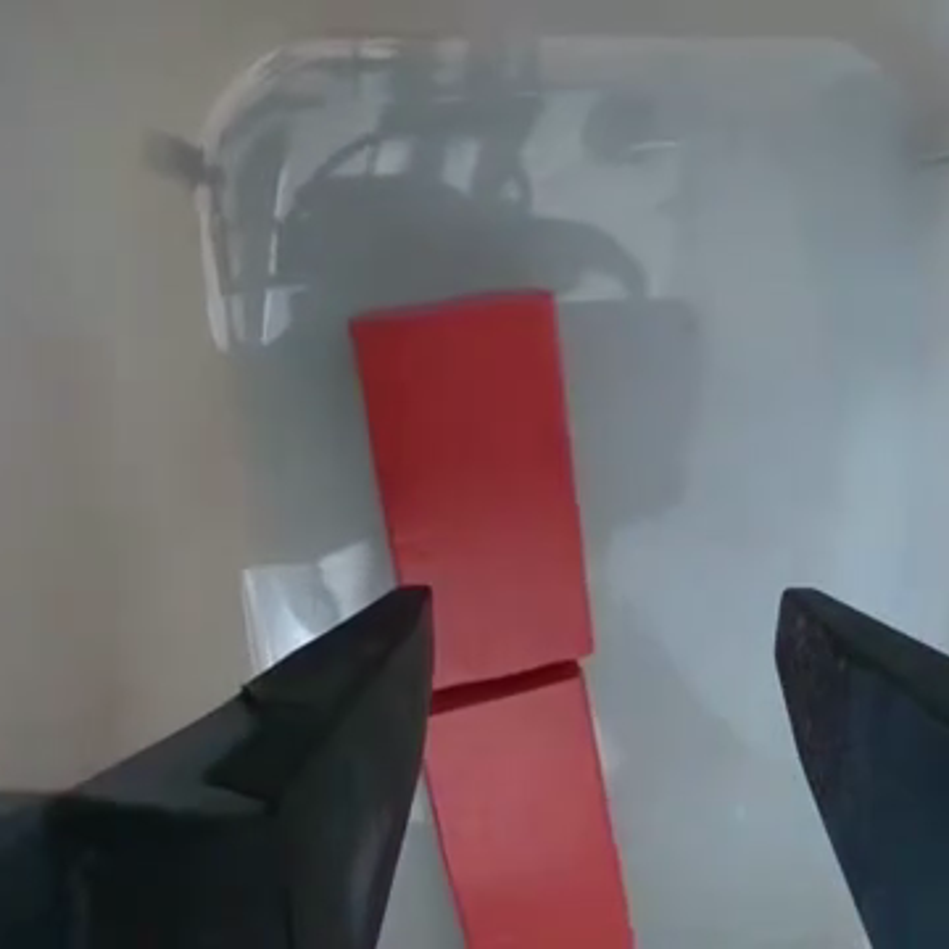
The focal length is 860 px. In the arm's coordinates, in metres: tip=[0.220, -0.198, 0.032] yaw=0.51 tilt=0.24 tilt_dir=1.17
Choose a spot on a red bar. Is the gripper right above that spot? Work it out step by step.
Red bar: pixel (473, 475)
Where the gripper would land: (569, 562)
Gap right in the picture ≈ -0.016 m
Gap up in the picture ≈ 0.015 m
Picture right, in the arm's axes = (cos(yaw), sin(yaw)) = (cos(0.51), sin(0.51)) = (0.873, 0.488)
Picture up, in the arm's axes = (-sin(yaw), cos(yaw)) = (-0.488, 0.873)
Move = gap right × picture right + gap up × picture up = -0.016 × (0.873, 0.488) + 0.015 × (-0.488, 0.873) = (-0.021, 0.005) m
Goal = tip + move = (0.220, -0.198) + (-0.021, 0.005) = (0.199, -0.193) m
Distance to move = √((-0.021)² + 0.005²) = 0.022 m
Lined up (within 0.02 m)? 0.022 ≥ 0.02, so no
